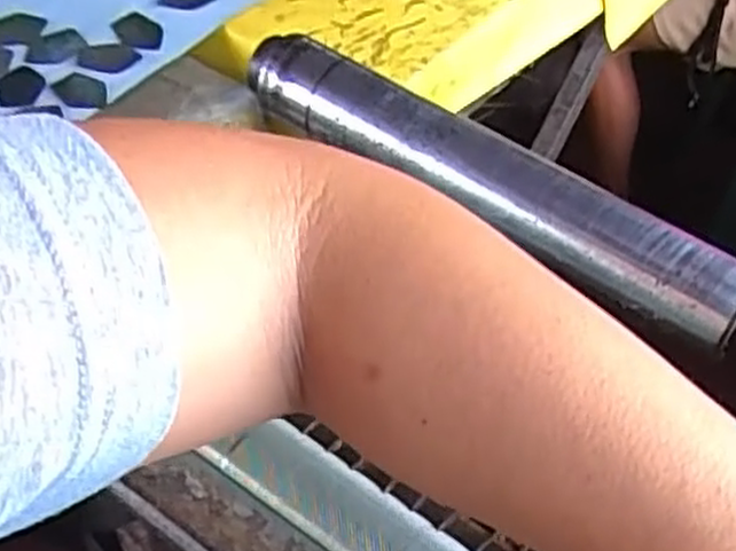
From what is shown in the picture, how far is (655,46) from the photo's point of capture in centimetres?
156.6

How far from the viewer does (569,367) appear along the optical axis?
190mm

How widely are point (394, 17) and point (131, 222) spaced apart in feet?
2.569

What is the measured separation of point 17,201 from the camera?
0.182 meters

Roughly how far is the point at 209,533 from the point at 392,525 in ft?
0.227

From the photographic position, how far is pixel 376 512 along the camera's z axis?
31.8cm

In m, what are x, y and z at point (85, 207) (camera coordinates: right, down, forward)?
(-0.057, -0.013, 0.188)

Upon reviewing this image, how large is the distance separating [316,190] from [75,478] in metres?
0.088

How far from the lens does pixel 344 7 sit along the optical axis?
3.065 feet

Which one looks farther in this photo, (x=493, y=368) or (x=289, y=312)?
(x=289, y=312)

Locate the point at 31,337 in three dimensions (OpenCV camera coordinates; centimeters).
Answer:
(-6.4, 1.3, 17.3)

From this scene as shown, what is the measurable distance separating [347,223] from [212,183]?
0.108 feet

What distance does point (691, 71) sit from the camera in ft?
5.214

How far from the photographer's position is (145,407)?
0.190 m

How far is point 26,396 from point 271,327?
5.7cm

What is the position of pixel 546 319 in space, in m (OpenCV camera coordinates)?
(0.042, 0.011, 0.197)

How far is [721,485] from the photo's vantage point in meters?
0.176

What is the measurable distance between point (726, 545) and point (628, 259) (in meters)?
0.171

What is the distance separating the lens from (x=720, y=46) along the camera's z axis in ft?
5.008
